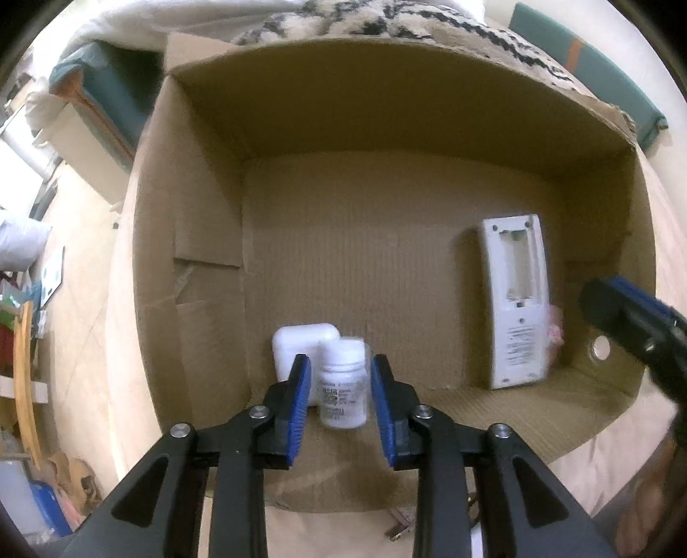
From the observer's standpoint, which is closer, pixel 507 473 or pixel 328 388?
pixel 507 473

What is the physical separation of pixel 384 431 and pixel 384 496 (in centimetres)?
3.9

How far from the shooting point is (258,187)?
169mm

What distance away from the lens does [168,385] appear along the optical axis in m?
0.082

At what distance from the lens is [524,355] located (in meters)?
0.158

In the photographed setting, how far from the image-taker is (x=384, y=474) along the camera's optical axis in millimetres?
99

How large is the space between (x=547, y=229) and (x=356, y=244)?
0.168 meters

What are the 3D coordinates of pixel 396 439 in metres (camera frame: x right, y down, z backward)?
(0.017, 0.044, -0.069)

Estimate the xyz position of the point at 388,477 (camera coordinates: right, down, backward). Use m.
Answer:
(0.021, 0.083, -0.096)

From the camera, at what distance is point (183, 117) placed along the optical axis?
0.084m

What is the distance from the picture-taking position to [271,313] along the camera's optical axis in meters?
0.173

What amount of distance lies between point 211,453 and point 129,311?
0.681ft

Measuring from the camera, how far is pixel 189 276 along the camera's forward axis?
0.105 m

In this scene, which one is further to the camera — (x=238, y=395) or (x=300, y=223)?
(x=300, y=223)

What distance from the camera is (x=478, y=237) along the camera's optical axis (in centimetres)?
17.2

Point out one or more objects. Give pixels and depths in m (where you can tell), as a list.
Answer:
- teal cushion [610, 69]
- white case [296, 348]
- open cardboard box [387, 99]: 0.106 m
- white pill bottle [344, 386]

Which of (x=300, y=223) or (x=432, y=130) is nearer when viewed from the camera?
(x=432, y=130)

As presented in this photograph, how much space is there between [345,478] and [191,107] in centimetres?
18.5
